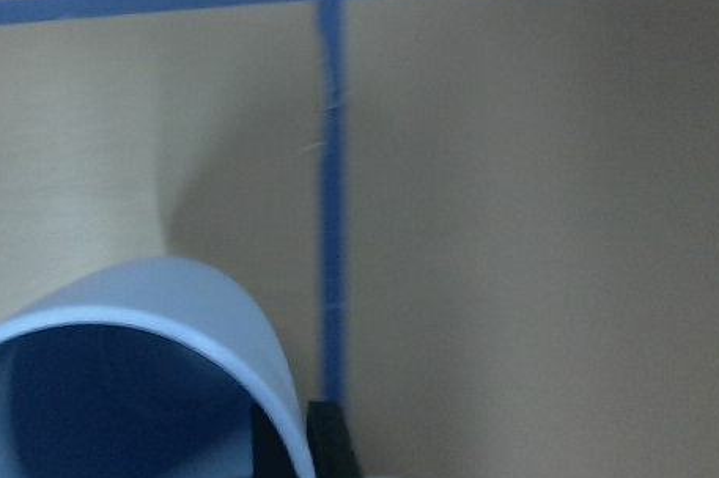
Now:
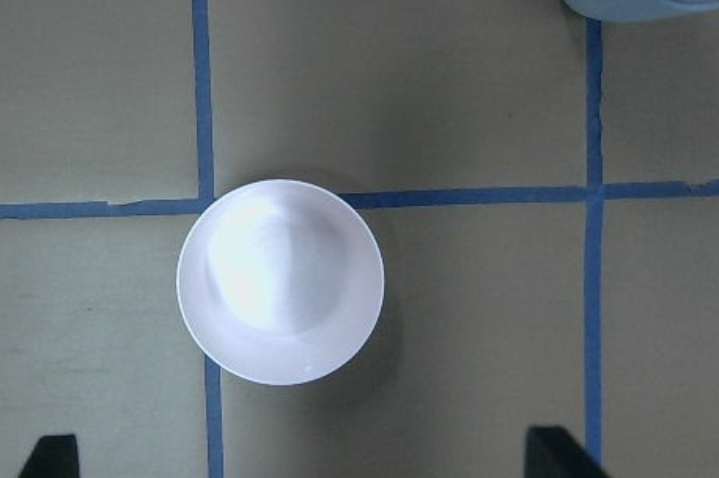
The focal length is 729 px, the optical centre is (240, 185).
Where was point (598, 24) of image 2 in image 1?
out of view
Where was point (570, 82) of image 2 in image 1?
out of view
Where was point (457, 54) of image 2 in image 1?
out of view
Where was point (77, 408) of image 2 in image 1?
out of view
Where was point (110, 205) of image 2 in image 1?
out of view
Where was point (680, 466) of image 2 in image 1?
out of view
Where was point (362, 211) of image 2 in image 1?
out of view
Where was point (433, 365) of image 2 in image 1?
out of view
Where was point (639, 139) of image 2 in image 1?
out of view
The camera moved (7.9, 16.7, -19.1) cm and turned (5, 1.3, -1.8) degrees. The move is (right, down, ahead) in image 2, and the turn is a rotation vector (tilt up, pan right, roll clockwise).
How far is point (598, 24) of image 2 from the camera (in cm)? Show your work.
Match in image 1: out of view, so can't triangulate
Estimated depth ≈ 43.7 cm
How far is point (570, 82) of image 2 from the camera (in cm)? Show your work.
Match in image 1: out of view, so can't triangulate
Estimated depth ≈ 44.1 cm
